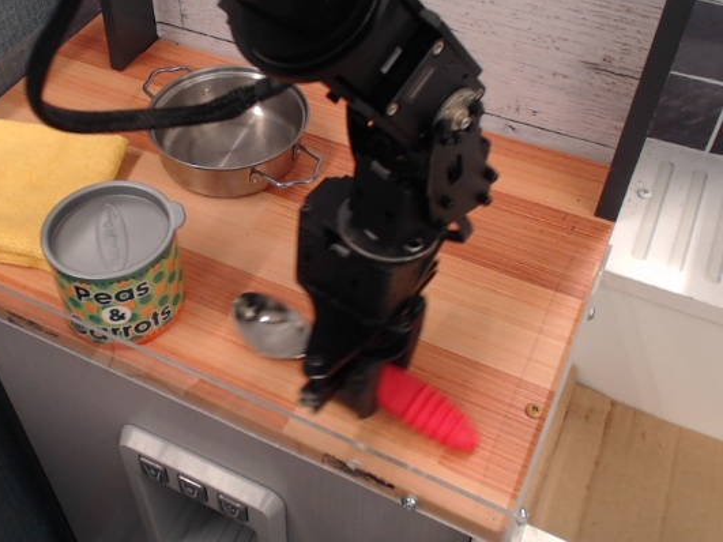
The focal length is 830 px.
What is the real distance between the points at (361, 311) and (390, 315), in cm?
1.2
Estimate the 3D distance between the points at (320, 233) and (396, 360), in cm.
9.8
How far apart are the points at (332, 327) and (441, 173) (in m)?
0.093
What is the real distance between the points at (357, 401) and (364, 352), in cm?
2.8
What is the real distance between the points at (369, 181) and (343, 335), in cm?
7.1
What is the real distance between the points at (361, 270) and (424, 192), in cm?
4.9
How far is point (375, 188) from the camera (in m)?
0.309
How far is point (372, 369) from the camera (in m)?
0.351
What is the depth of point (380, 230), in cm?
31.9
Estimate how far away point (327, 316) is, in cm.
35.0
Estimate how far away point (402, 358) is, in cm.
39.8
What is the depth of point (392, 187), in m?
0.301
